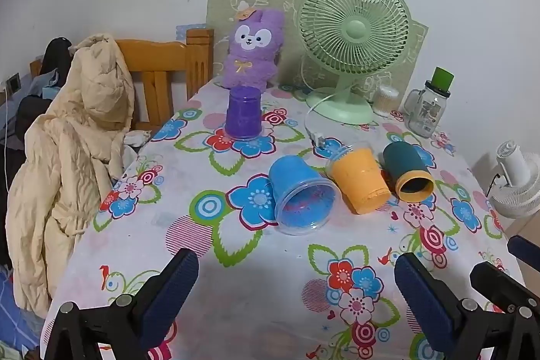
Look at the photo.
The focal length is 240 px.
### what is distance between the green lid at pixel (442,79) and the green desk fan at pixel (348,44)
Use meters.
0.277 m

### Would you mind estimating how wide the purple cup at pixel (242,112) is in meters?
0.058 m

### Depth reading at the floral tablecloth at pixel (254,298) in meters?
0.212 m

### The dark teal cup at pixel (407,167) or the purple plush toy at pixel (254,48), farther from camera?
the purple plush toy

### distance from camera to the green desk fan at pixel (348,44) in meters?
0.365 m

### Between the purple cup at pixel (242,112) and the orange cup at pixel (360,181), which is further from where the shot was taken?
the purple cup

